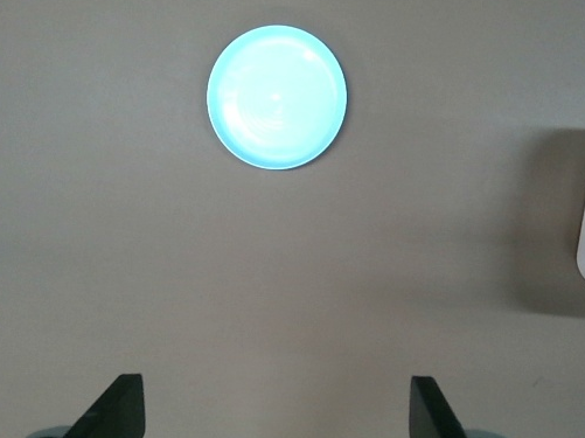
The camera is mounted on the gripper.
Find out if the point at x=387, y=186 is farther than 20in from the camera
Options: Yes | No
Yes
Depth of the point at x=104, y=190 from the viewer?
Options: 44.0in | 25.9in | 15.2in
25.9in
is the point at x=480, y=376 further away than 12in from cam
Options: No | Yes
Yes
